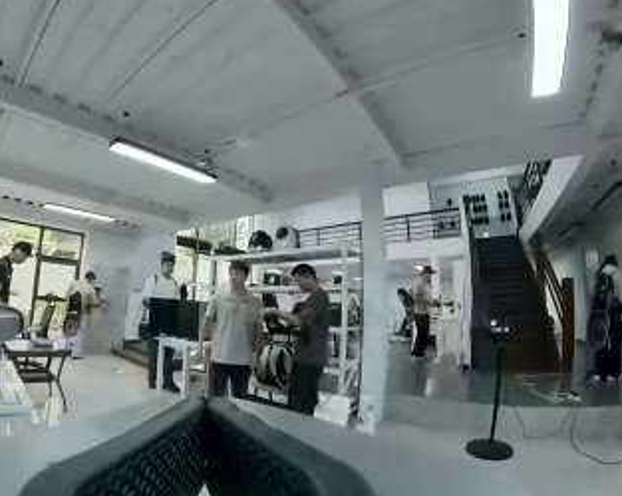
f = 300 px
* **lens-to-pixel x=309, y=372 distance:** 2.22 metres.
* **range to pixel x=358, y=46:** 1.92 metres.
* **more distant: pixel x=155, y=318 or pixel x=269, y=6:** Pixel x=155, y=318.
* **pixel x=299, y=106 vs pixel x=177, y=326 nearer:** Pixel x=299, y=106.
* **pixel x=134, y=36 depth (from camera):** 1.52 metres.
